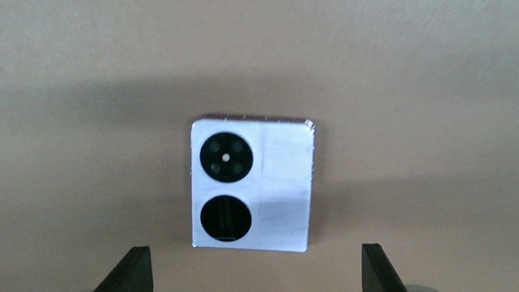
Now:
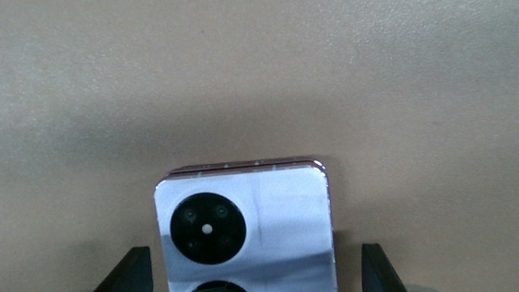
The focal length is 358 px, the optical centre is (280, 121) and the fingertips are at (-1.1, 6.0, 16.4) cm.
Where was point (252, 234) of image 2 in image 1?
[256, 165]
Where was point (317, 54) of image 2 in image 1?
[321, 46]
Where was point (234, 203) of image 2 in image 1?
[247, 142]
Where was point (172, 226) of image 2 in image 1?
[202, 152]
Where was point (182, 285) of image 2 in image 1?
[202, 194]
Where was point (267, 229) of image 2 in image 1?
[267, 164]
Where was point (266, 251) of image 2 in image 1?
[264, 179]
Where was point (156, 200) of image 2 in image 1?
[192, 132]
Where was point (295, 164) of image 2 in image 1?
[294, 121]
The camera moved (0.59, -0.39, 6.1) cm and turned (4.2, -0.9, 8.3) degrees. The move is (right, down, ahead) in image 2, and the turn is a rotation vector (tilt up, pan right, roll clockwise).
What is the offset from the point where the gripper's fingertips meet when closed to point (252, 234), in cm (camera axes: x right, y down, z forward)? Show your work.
Match in image 1: (256, 165)
Lens distortion: small
With the camera's turn undone = (256, 165) rotated by (-4.2, 0.9, -8.3) degrees = (270, 194)
Shift in y = 194 - 234 = -40 px
Pixels from centre = 194 - 121 = 73 px
Depth = (focal length * move down - pixels from centre * move ahead) / shift = (358 * (-0.39) - 73 * 6.1) / (-40) = (-139.62 - 445.3) / (-40) = -584.92 / (-40) = 14.6 cm
Right of the camera = (x - centre x) * depth / focal length = (252 - 280) * 14.6 / 358 = -1.1 cm
Down from the camera = (y - centre y) * depth / focal length = (234 - 121) * 14.6 / 358 = 4.6 cm
Offset = (right, down, depth) - fingertips = (-1.1, 4.6, 14.6) - (-1.1, 6.0, 16.4) = (0.0, -1.4, -1.8) cm
Is that point where the fingertips would close? maybe
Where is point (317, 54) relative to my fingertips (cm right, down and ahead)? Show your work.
Match in image 1: (321, 46)
Lens distortion: small
With the camera's turn undone = (321, 46) rotated by (-4.2, 0.9, -8.3) degrees = (317, 67)
Shift in y = 67 - 54 = 13 px
Pixels from centre = 67 - 121 = -54 px
Depth = (focal length * move down - pixels from centre * move ahead) / shift = (358 * (-0.39) - (-54) * 6.1) / 13 = (-139.62 - (-329.4)) / 13 = 189.78 / 13 = 14.6 cm
Right of the camera = (x - centre x) * depth / focal length = (317 - 280) * 14.6 / 358 = 1.5 cm
Down from the camera = (y - centre y) * depth / focal length = (54 - 121) * 14.6 / 358 = -2.7 cm
Offset = (right, down, depth) - fingertips = (1.5, -2.7, 14.6) - (-1.1, 6.0, 16.4) = (2.6, -8.7, -1.8) cm
Is that point where the fingertips would close? no
